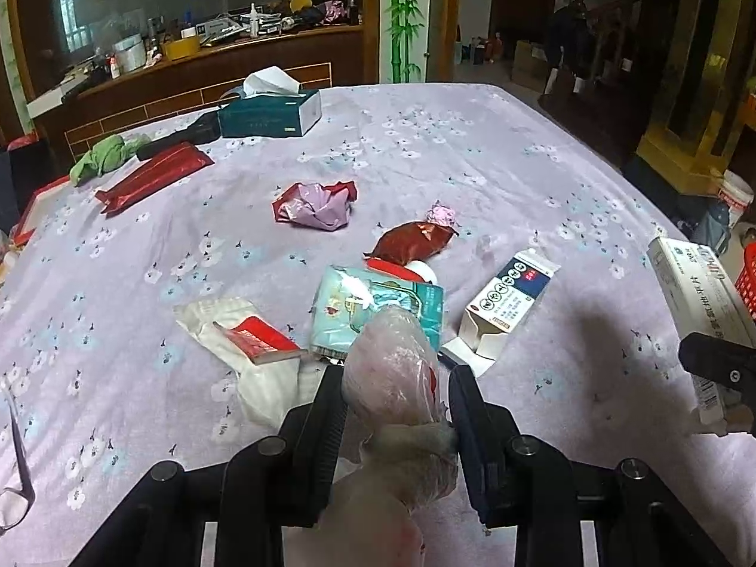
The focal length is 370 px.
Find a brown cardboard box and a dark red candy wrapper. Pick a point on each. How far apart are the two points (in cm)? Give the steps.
Brown cardboard box: pixel (532, 70), depth ≈ 307.4 cm
Dark red candy wrapper: pixel (409, 243), depth ≈ 29.0 cm
Gap in the image plane ≈ 246.1 cm
Depth gap = 307.4 - 29.0 = 278.4 cm
Distance = sqrt(gap in the image plane^2 + depth gap^2) = sqrt(246.1^2 + 278.4^2) = 371.6 cm
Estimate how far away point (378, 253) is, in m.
0.296
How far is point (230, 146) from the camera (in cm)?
48.1
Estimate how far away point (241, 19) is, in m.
0.827
